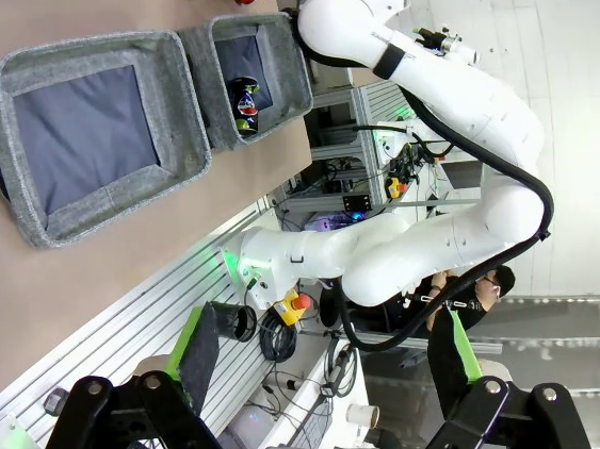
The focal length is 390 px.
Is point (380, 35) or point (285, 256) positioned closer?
point (380, 35)

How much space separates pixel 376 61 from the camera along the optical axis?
0.477m

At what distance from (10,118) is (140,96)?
0.215 m

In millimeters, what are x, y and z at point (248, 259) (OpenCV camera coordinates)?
(-124, 84, 929)

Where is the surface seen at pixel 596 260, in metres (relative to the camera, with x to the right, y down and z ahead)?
(2.770, 0.337, 2.863)

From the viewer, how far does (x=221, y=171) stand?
702 millimetres

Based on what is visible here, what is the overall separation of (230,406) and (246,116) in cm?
70.9

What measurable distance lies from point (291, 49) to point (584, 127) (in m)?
2.936

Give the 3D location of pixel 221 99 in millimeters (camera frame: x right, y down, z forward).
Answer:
(-126, -200, 588)

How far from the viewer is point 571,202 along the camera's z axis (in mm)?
2804

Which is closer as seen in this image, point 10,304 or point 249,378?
point 10,304

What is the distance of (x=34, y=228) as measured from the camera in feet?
1.128

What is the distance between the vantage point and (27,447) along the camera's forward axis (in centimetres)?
44.0

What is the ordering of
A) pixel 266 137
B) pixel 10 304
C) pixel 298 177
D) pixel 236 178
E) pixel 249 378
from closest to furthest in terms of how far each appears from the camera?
pixel 10 304, pixel 236 178, pixel 266 137, pixel 249 378, pixel 298 177

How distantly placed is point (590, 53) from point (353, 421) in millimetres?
3096

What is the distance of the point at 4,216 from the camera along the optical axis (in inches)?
14.28

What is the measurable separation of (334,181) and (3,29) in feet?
7.231

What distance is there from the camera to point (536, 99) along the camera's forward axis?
2.626 metres

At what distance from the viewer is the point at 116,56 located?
1.580 ft

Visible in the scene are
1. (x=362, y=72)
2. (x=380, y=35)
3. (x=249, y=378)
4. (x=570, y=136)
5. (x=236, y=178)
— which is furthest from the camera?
(x=570, y=136)

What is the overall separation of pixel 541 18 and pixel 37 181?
10.905 ft

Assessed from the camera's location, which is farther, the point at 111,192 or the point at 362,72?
the point at 362,72

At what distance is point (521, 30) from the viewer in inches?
96.14
